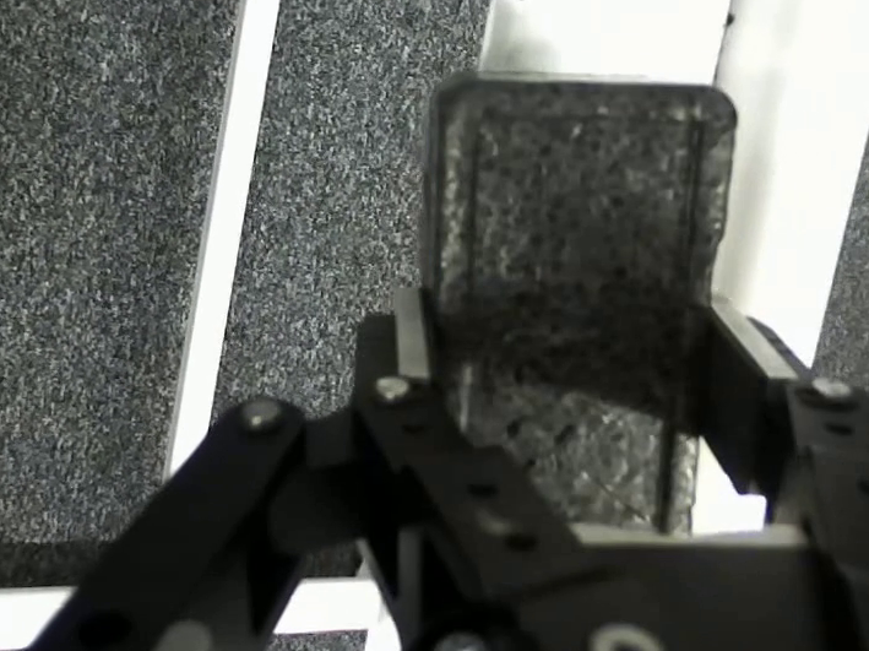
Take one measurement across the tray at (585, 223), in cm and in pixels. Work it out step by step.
True size ≈ 5.1 cm
Edge pixels: (423, 282), (696, 310)
Size in the image = √((696 − 423)² + (310 − 282)²) = 274 px
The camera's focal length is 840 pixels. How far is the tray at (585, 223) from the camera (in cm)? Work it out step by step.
Distance = focal length × true size / size in the image = 840 × 5.1 / 274 = 15.6 cm
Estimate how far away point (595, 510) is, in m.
0.16
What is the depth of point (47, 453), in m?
0.91
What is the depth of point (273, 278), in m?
0.98
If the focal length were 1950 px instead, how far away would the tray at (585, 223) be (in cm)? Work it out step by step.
Distance = focal length × true size / size in the image = 1950 × 5.1 / 274 = 36.3 cm
